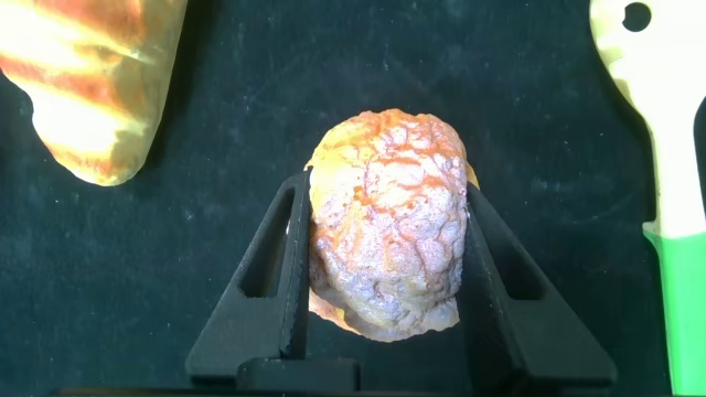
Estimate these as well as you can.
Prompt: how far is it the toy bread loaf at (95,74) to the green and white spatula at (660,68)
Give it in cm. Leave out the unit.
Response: 18.1

